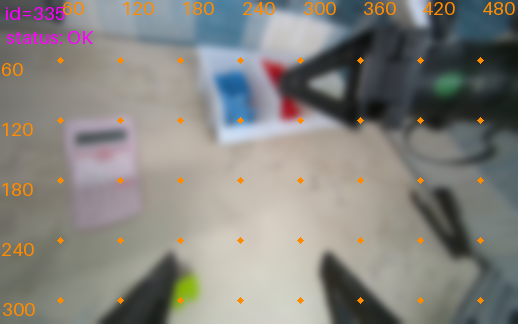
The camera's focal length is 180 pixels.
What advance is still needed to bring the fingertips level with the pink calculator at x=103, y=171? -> About 6.1 inches.
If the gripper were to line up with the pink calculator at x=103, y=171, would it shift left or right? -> Left.
